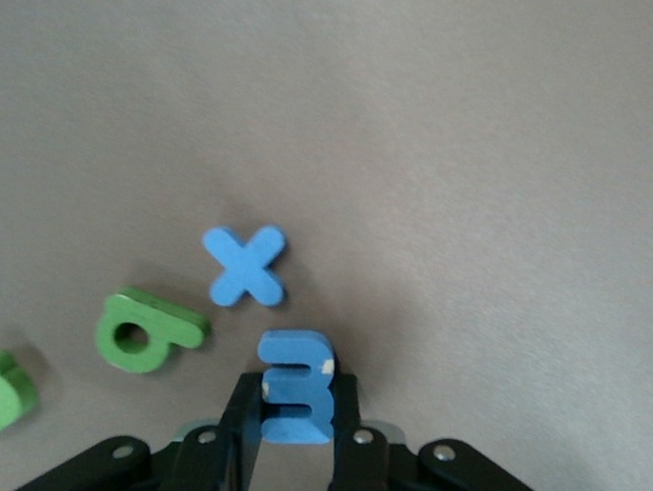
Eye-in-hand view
**Question:** does the point at x=399, y=302 sit further than 30 cm away from the lens
A. No B. Yes
**Answer:** A

**Question:** Give me the depth of the point at x=160, y=93.
A. 14 cm B. 30 cm
**Answer:** A

**Question:** Distance to the point at x=190, y=384 exceeds distance to the point at x=405, y=16 by how much?
A. 2 cm B. 6 cm C. 1 cm D. 4 cm
**Answer:** A

**Question:** what is distance between the point at x=190, y=384 and the point at x=507, y=324
A. 16 cm B. 24 cm C. 11 cm
**Answer:** C

**Question:** Tell me the distance from the camera to the point at x=321, y=414.
A. 15 cm B. 7 cm
**Answer:** A

**Question:** From the camera, how far is the point at x=458, y=267?
A. 15 cm B. 10 cm
**Answer:** A

**Question:** Distance between the point at x=160, y=93 and the point at x=458, y=267 please
A. 18 cm B. 6 cm C. 11 cm D. 30 cm
**Answer:** C

